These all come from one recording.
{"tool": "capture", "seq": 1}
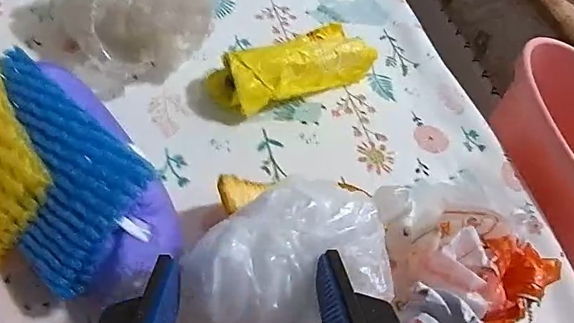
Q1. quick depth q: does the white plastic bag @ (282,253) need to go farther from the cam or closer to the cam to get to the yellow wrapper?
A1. farther

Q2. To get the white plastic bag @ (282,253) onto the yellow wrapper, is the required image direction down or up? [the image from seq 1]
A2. up

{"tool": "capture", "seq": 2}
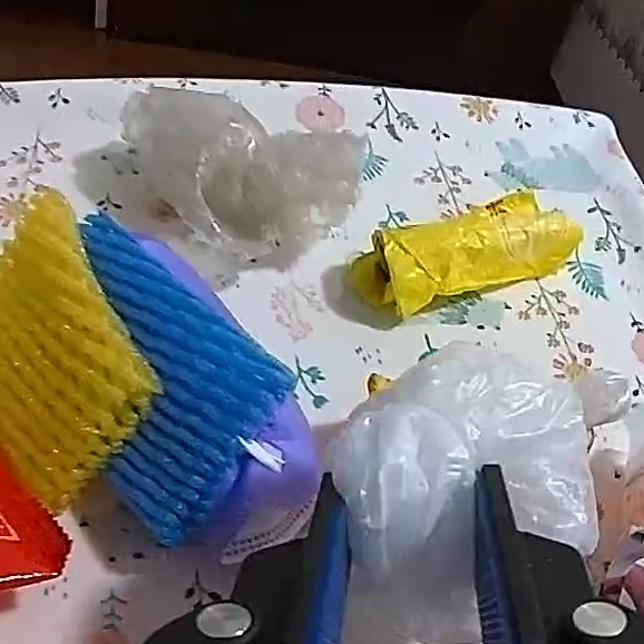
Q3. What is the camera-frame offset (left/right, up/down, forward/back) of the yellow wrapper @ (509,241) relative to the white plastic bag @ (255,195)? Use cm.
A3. 9.1 cm right, 1.4 cm down, 2.4 cm forward

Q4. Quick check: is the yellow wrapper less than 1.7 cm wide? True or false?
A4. false

